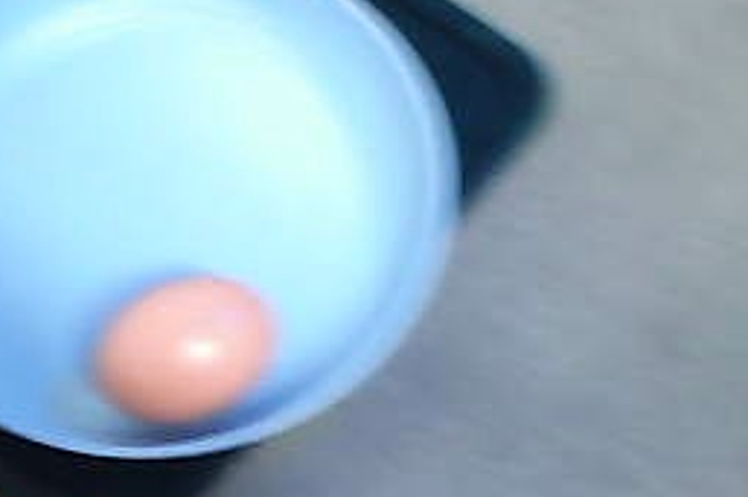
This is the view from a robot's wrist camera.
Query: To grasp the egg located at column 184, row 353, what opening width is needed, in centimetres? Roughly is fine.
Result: 6 centimetres.
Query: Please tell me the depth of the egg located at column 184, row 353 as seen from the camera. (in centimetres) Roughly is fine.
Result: 41 centimetres.
